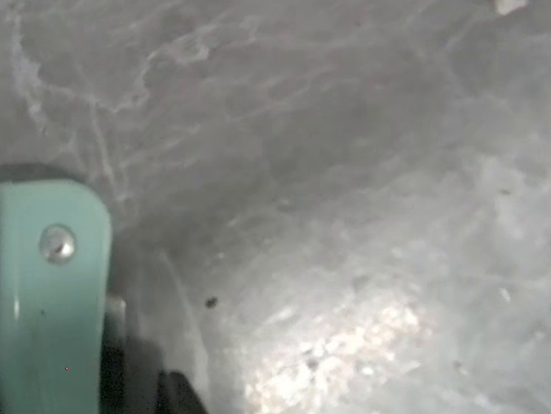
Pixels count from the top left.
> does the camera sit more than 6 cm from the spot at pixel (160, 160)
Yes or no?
yes
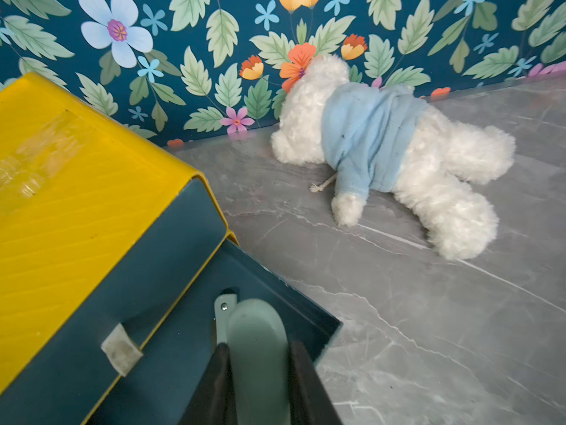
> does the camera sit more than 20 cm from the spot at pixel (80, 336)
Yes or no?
no
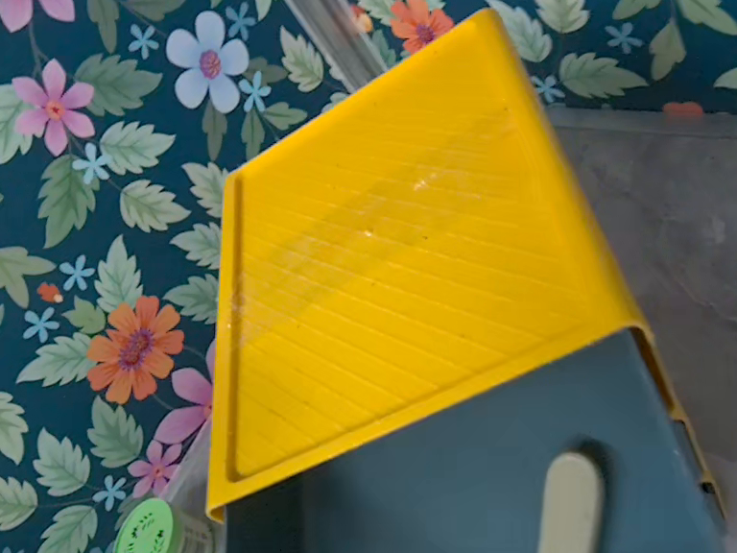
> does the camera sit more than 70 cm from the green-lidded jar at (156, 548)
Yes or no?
no
